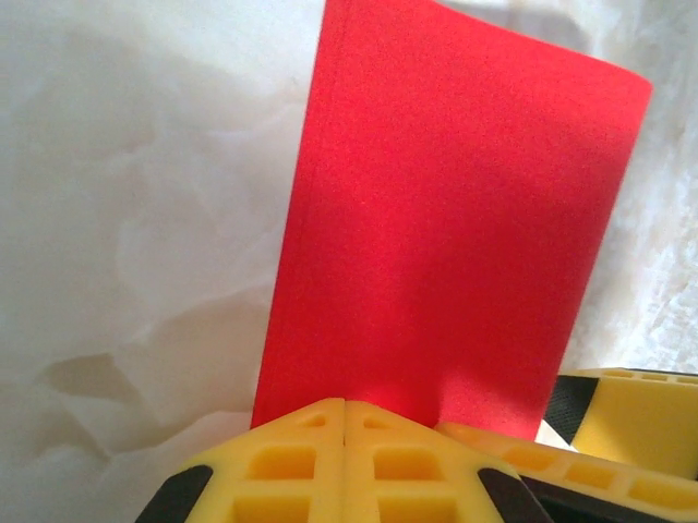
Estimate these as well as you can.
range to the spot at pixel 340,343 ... 0.10m.
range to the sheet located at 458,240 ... 0.11m.
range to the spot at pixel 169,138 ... 0.07m.
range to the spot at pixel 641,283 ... 0.21m.
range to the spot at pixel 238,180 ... 0.07m.
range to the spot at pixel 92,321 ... 0.07m.
